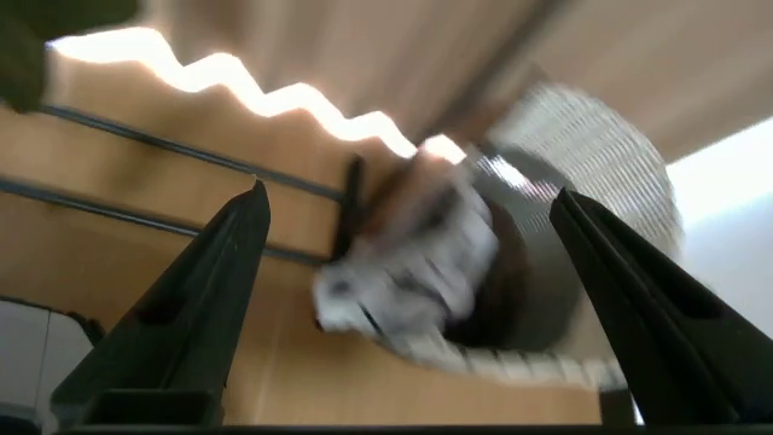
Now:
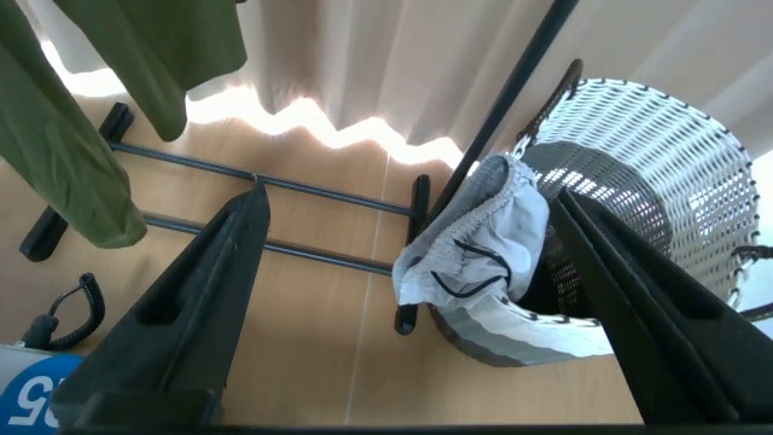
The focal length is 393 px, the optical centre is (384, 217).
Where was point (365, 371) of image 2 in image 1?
[280, 370]
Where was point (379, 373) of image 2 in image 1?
[296, 373]
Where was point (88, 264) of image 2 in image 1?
out of view
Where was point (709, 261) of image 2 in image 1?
hidden
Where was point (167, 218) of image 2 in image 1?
[38, 186]
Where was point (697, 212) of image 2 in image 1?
hidden
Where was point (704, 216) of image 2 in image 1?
hidden
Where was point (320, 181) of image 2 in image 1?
[242, 154]
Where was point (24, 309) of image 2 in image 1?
out of view
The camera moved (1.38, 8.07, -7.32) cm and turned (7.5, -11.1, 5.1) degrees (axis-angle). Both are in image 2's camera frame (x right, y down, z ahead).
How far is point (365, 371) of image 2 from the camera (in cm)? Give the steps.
In image 1: (280, 370)
Lens distortion: small
Corrected for the turn = (280, 370) rotated by (-7.5, 11.1, -5.1) degrees = (371, 433)
Disparity in y = 433 - 371 = 62 px
Pixels from centre = 433 - 217 = 216 px
Depth = (focal length * move down - pixels from centre * move ahead) / disparity = (393 * 8.07 - 216 * (-7.32)) / 62 = (3171.51 - (-1581.12)) / 62 = 4752.63 / 62 = 76.7 cm
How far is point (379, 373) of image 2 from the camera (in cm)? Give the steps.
In image 1: (296, 373)
Lens distortion: small
Corrected for the turn = (296, 373) rotated by (-7.5, 11.1, -5.1) degrees = (388, 436)
Disparity in y = 436 - 373 = 63 px
Pixels from centre = 436 - 217 = 219 px
Depth = (focal length * move down - pixels from centre * move ahead) / disparity = (393 * 8.07 - 219 * (-7.32)) / 63 = (3171.51 - (-1603.08)) / 63 = 4774.59 / 63 = 75.8 cm
